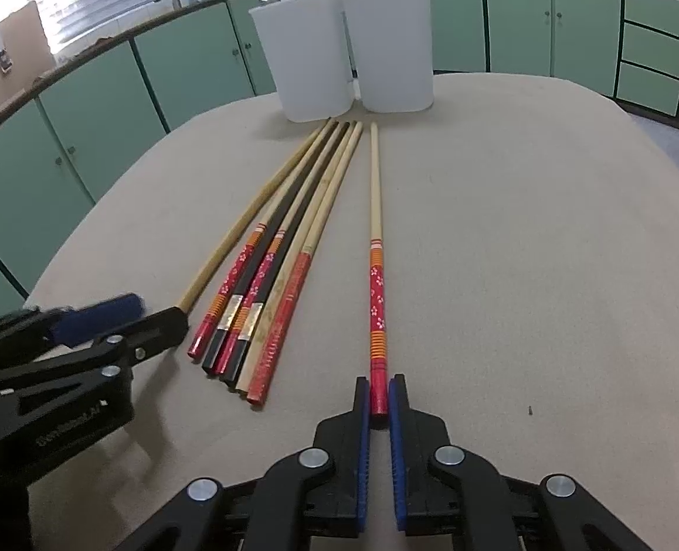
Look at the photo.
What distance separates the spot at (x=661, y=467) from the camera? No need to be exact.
7 centimetres
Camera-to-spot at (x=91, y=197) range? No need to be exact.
112 centimetres
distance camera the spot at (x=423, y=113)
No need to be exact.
28 centimetres
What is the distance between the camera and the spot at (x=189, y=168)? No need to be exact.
31 centimetres
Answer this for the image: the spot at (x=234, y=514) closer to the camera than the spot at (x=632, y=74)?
yep
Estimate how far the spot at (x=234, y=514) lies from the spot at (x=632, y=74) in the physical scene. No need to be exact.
214 centimetres
